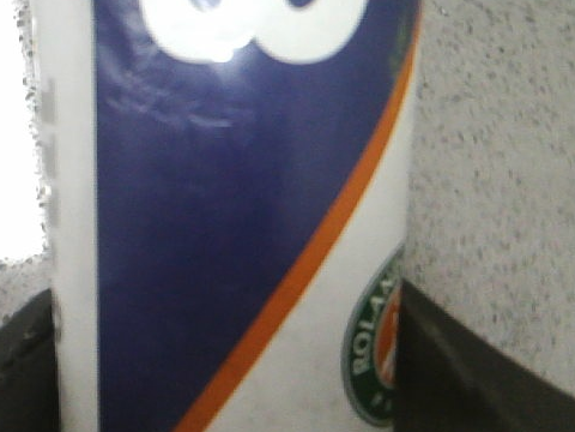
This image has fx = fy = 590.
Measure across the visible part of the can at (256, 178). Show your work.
True span ≈ 5.1 cm
Edge pixels: (49, 178), (406, 178)
Span in the image = 406 - 49 = 357 px
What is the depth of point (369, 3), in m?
0.077
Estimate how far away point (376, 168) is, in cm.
8.2
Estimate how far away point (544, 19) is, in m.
0.206
